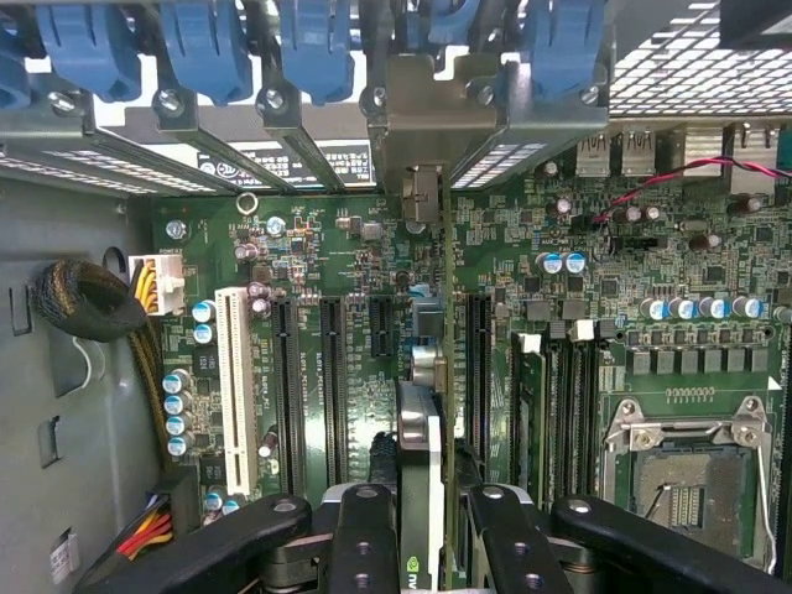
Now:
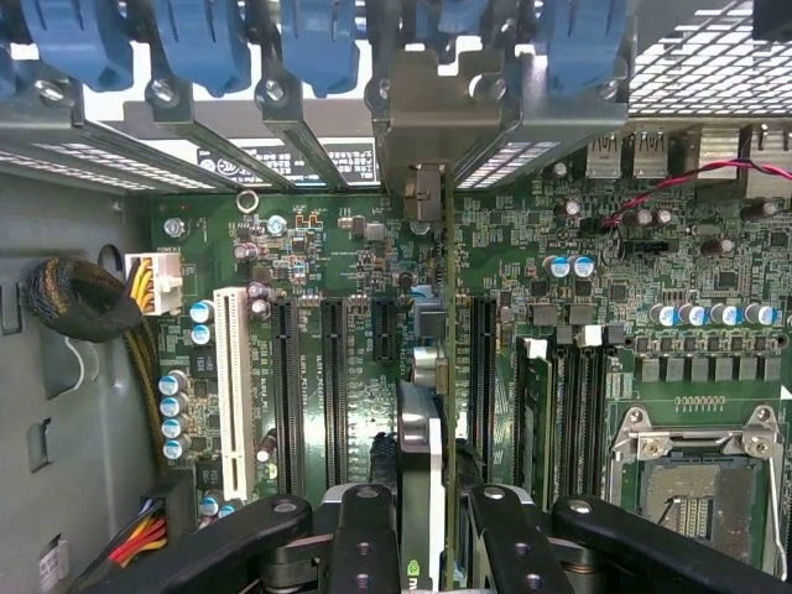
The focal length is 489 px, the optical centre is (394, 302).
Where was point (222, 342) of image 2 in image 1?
[223, 340]
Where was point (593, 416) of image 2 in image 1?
[586, 409]
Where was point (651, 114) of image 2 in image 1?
[637, 114]
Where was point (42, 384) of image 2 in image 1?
[51, 382]
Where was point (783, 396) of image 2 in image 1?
[771, 387]
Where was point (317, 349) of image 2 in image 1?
[316, 347]
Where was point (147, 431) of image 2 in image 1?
[152, 428]
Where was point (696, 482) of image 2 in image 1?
[687, 471]
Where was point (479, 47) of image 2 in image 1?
[470, 54]
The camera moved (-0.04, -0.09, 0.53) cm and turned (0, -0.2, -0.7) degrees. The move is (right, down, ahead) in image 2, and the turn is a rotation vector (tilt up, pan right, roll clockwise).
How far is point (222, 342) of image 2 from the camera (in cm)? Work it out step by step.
Match in image 1: (223, 340)
Lens distortion: small
Without the rotation = (223, 340) rotated by (0, 0.2, 0.7) degrees = (224, 338)
Shift in y = 338 - 342 = -4 px, too small to triangulate
Estimated depth ≈ 19.3 cm
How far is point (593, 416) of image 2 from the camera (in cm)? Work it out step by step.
Match in image 1: (586, 409)
Lens distortion: small
Without the rotation = (586, 409) rotated by (0, 0.2, 0.7) degrees = (587, 411)
Shift in x = 587 - 593 = -6 px, too small to triangulate
Estimated depth ≈ 20.8 cm
